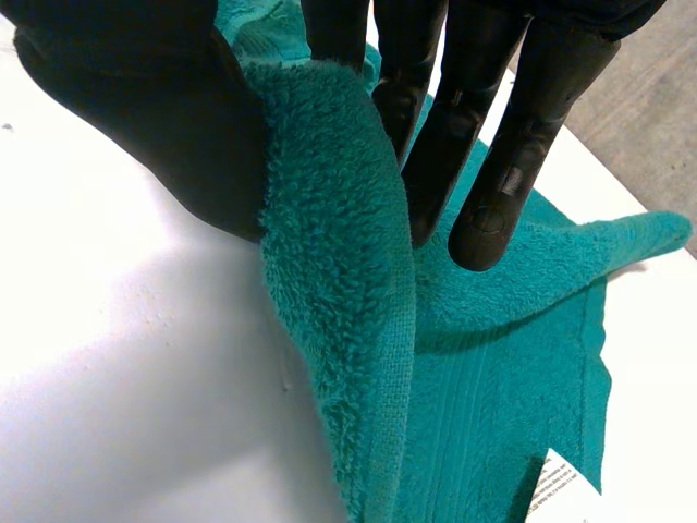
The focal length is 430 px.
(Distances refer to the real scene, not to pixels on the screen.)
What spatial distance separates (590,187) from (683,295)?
0.160m

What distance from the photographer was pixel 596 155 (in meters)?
0.618

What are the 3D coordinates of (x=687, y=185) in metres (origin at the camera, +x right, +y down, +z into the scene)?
(0.443, -0.093, 0.549)

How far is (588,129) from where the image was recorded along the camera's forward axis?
2.036 ft

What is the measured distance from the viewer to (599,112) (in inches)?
23.91

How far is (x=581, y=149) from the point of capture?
60.4 cm

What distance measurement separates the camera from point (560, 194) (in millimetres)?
470

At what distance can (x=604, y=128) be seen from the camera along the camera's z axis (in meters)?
0.606

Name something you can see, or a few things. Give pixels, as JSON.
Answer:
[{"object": "white label", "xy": [554, 484]}, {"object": "towel", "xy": [339, 306]}]

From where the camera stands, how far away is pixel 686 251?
1.774ft

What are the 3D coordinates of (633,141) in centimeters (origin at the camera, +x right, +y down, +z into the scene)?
(39.7, -16.0, 58.4)

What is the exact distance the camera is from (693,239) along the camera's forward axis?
0.549 m
